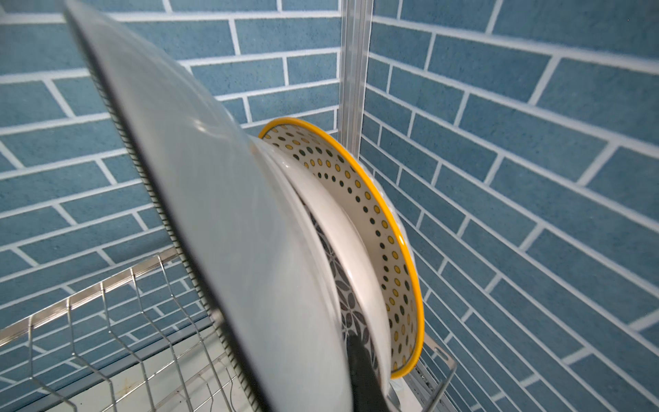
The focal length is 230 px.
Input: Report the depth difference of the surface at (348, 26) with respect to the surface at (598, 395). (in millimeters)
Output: ~116mm
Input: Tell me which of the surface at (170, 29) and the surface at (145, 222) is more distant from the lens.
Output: the surface at (145, 222)
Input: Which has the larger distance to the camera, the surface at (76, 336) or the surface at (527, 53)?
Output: the surface at (76, 336)
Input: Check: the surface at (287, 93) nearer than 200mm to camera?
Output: no
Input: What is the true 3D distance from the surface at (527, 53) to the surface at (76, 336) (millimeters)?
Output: ~735mm
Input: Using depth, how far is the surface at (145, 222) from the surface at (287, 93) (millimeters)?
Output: ~286mm
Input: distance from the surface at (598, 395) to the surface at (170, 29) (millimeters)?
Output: ~583mm
